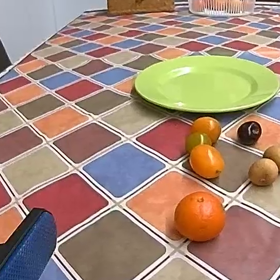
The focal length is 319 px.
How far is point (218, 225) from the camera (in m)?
0.23
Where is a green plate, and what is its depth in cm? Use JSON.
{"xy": [207, 83], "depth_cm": 50.8}
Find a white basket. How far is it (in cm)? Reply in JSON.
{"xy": [221, 0], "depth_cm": 101.2}
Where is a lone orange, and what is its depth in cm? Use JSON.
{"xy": [199, 217], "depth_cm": 23.0}
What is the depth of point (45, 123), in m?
0.42
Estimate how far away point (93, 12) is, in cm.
125.2
